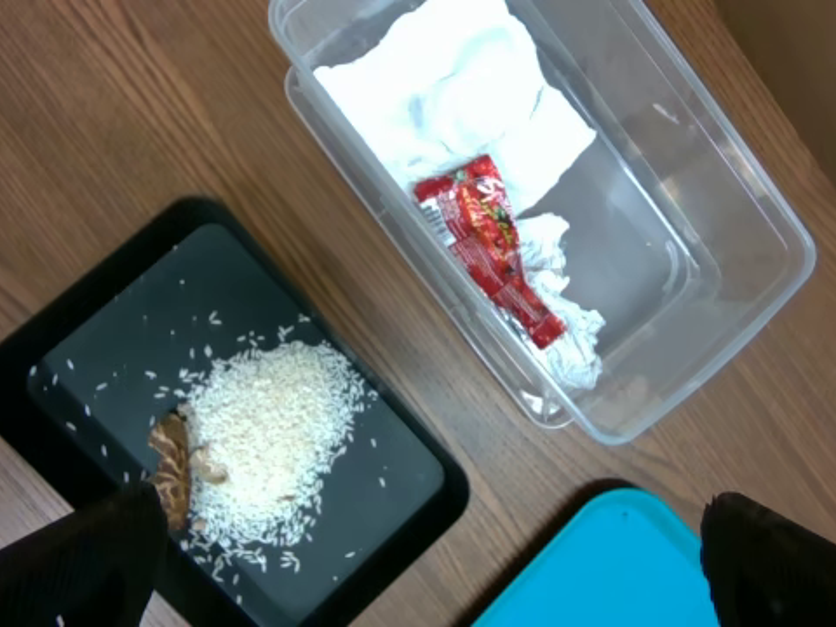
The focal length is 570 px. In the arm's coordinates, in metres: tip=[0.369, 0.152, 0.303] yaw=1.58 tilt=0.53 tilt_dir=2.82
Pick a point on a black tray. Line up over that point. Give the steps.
Black tray: at (188, 270)
Going straight down, the gripper lands at: (356, 380)
Gap right in the picture: about -0.114 m
Gap up in the picture: about 0.074 m
Picture right, in the arm's axes = (cos(yaw), sin(yaw)) = (cos(1.58), sin(1.58)) = (-0.009, 1.000)
Picture up, in the arm's axes = (-sin(yaw), cos(yaw)) = (-1.000, -0.009)
Move = gap right * picture right + gap up * picture up = -0.114 * (-0.009, 1.000) + 0.074 * (-1.000, -0.009) = (-0.073, -0.115) m
Goal = tip + move = (0.369, 0.152) + (-0.073, -0.115) = (0.296, 0.037) m
Distance to move = sqrt((-0.073)^2 + (-0.115)^2) = 0.136 m
Already lined up (within 0.02 m)? 0.136 >= 0.02, so no
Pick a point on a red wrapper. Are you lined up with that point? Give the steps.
Red wrapper: at (464, 201)
Going straight down, the gripper lands at: (356, 380)
Gap right in the picture: about 0.067 m
Gap up in the picture: about 0.121 m
Picture right, in the arm's axes = (cos(yaw), sin(yaw)) = (cos(1.58), sin(1.58)) = (-0.009, 1.000)
Picture up, in the arm's axes = (-sin(yaw), cos(yaw)) = (-1.000, -0.009)
Move = gap right * picture right + gap up * picture up = 0.067 * (-0.009, 1.000) + 0.121 * (-1.000, -0.009) = (-0.122, 0.066) m
Goal = tip + move = (0.369, 0.152) + (-0.122, 0.066) = (0.247, 0.218) m
Distance to move = sqrt((-0.122)^2 + 0.066^2) = 0.139 m
Lined up (within 0.02 m)? 0.139 >= 0.02, so no
